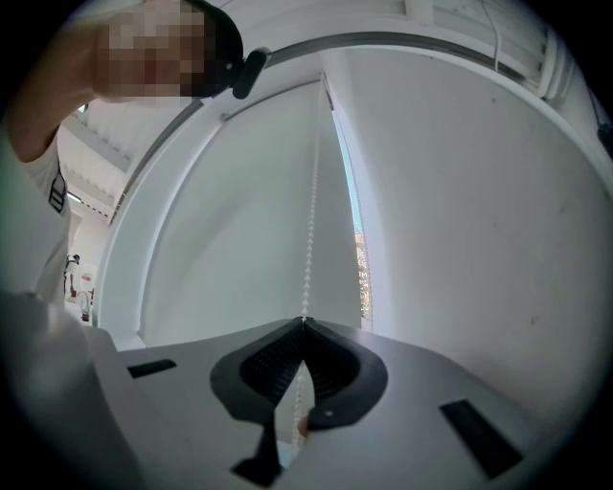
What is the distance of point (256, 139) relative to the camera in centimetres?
43.4

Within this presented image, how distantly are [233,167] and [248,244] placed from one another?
0.304 meters

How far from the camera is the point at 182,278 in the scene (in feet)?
0.982

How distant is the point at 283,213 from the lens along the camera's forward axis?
272 mm

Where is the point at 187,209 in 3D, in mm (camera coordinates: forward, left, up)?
(405, 409, 131)

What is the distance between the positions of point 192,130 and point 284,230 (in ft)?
2.975

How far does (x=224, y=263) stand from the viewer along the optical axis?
0.892 feet

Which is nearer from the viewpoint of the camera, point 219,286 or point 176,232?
point 219,286

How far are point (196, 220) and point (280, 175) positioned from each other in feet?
0.901

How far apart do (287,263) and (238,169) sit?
1.135 ft

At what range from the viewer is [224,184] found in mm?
377

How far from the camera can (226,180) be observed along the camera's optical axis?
0.382 m

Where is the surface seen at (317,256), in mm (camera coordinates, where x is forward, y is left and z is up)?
(226, -17, -14)

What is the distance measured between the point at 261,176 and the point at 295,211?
16.2 centimetres

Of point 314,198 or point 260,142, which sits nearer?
point 314,198

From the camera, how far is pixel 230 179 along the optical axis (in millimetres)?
377

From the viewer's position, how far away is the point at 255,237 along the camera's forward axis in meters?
0.271

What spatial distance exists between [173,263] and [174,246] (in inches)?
2.39

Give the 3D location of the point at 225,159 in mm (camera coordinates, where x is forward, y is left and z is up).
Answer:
(446, 299, 325)

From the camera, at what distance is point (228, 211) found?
32.3cm
